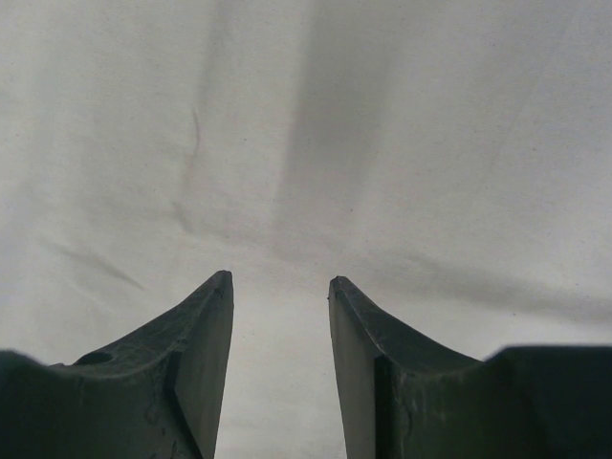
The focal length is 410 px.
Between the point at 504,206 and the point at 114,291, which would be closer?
the point at 504,206

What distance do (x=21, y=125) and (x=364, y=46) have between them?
0.169 metres

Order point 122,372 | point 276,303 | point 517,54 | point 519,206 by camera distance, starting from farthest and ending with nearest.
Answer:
point 276,303
point 519,206
point 517,54
point 122,372

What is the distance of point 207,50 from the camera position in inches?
7.06

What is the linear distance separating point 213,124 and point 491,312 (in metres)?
0.174

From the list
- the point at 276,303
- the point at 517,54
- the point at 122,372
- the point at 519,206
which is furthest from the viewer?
the point at 276,303

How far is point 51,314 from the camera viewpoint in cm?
24.7

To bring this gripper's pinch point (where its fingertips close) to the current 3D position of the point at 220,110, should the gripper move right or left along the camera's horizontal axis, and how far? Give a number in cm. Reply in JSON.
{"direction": "left", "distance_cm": 3.0}

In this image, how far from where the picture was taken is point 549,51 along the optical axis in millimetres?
173

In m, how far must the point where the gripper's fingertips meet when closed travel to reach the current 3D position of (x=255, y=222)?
0.069

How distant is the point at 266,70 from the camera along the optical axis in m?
0.182

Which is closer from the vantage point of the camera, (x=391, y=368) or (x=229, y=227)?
(x=391, y=368)

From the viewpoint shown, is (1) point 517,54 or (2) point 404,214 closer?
(1) point 517,54

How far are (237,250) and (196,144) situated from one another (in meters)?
0.058

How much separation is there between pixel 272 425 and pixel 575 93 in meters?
0.249

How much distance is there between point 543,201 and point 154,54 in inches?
7.53

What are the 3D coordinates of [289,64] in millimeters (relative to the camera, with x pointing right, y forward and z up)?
(-7, 180, 72)

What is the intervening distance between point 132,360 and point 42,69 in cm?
17.7

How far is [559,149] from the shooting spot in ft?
0.618

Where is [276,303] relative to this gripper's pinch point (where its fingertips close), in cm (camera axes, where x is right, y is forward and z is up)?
(-0.7, 8.2, -2.2)

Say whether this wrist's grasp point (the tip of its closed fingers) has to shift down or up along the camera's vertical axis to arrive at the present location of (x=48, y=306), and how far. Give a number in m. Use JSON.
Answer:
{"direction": "down", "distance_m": 0.027}

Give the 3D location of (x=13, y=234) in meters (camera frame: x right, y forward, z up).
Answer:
(-0.165, 0.225, -0.003)

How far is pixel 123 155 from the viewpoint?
0.201 meters

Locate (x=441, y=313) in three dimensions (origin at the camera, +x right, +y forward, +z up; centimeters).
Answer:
(7.3, 22.7, -4.6)

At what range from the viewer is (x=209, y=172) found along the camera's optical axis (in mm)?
202

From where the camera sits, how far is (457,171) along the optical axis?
19.5 centimetres

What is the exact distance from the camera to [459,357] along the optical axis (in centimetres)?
8.2
